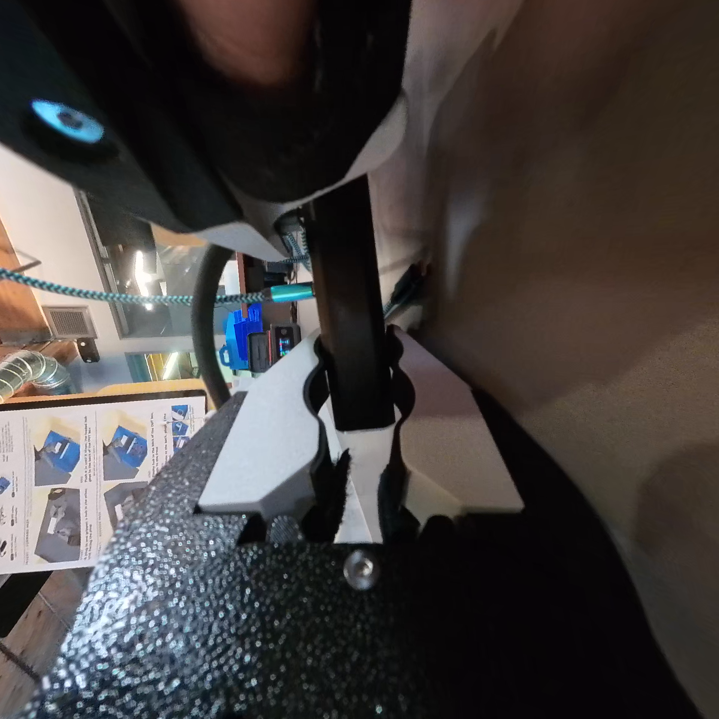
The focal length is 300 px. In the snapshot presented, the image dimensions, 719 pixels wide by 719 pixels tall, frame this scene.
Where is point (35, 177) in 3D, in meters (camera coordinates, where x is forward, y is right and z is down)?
(2.801, -3.010, -1.688)

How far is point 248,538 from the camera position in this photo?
0.061 metres

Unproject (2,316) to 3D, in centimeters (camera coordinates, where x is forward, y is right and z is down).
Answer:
(315.2, -373.4, -44.4)

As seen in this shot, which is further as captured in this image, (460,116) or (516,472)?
(460,116)

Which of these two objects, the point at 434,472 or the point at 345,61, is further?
the point at 434,472

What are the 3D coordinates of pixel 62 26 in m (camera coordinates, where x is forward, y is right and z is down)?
(0.029, -0.029, -0.032)

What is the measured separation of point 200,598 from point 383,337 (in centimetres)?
8.6

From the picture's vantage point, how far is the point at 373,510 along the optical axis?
20.7 centimetres

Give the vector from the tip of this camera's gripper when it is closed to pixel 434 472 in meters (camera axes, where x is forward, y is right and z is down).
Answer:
(-0.083, 0.017, 0.041)

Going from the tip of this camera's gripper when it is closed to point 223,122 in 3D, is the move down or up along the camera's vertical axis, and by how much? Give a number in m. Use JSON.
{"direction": "up", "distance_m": 0.022}

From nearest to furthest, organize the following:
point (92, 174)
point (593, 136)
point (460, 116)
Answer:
point (92, 174) → point (593, 136) → point (460, 116)

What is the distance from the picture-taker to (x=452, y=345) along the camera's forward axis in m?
0.112

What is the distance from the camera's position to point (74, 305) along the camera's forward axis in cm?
336.2

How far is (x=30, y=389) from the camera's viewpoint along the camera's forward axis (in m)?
2.775

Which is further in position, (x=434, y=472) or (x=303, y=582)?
(x=434, y=472)

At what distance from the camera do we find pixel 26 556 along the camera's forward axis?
528 millimetres

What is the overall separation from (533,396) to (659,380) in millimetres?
27

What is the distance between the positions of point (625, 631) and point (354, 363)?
0.285 ft

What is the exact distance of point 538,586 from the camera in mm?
49

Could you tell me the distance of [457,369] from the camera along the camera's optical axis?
11.0 centimetres

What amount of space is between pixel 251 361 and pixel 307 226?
0.485 metres

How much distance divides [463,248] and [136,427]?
650 mm

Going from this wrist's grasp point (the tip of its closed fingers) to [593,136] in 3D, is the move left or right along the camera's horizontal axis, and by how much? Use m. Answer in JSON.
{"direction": "right", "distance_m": 0.048}

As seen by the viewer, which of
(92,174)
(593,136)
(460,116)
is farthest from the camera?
(460,116)

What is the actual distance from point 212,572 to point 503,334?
0.087 metres

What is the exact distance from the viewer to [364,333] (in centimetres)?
10.8

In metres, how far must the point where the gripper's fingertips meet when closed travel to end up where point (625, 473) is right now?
0.113
